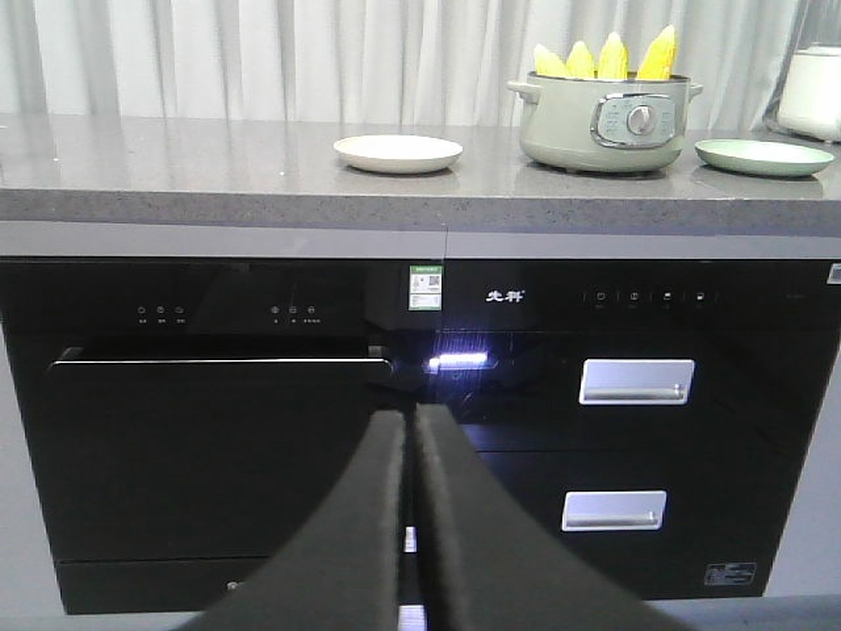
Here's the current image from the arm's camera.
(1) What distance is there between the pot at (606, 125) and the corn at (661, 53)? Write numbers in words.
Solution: Twenty centimetres
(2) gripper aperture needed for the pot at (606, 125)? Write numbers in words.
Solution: Twelve centimetres
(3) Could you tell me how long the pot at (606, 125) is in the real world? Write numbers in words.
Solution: Twenty-three centimetres
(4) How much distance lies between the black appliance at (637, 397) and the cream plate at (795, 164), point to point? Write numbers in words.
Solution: Forty-one centimetres
